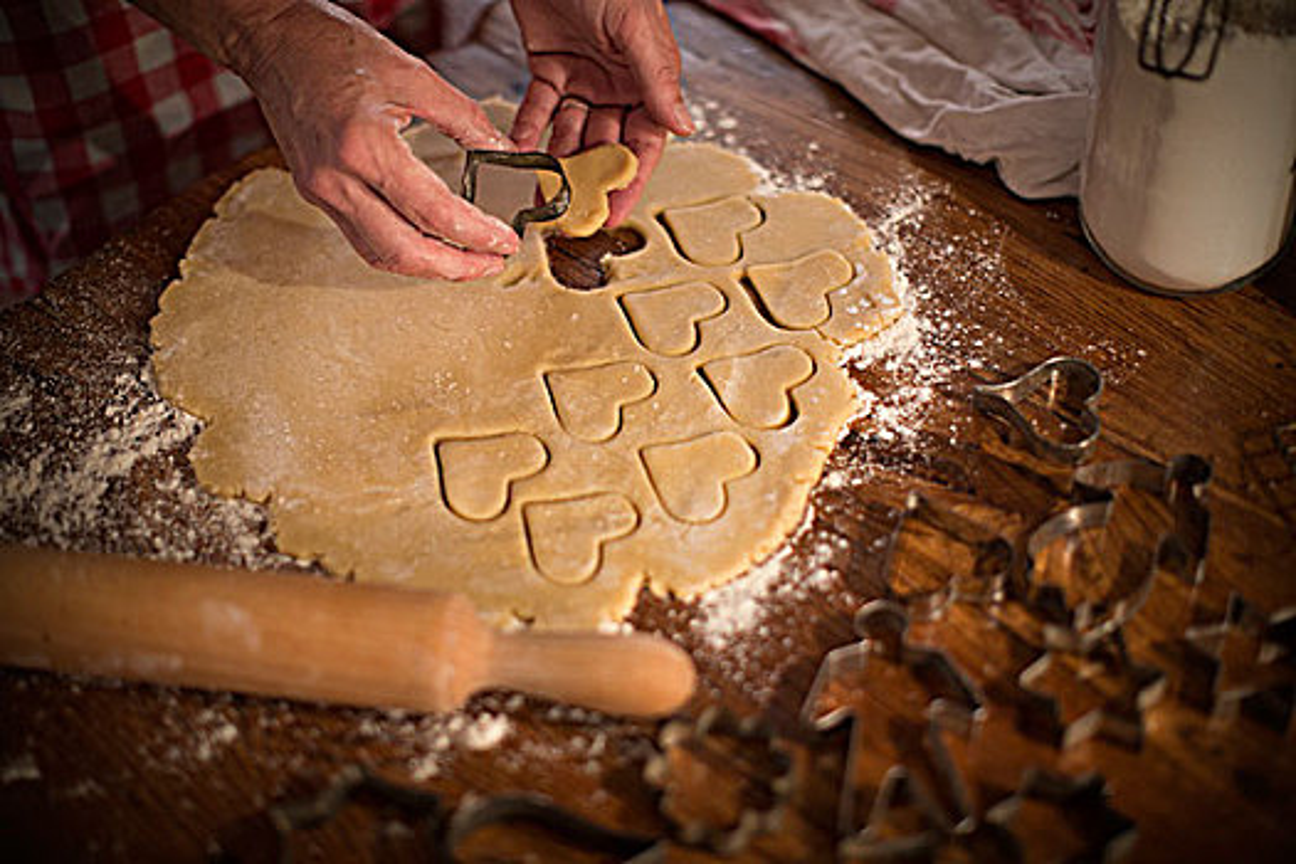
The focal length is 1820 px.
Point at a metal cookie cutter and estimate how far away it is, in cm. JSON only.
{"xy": [1057, 391], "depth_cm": 80.8}
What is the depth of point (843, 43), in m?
0.993
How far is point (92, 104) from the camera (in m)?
0.988
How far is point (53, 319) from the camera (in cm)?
84.6
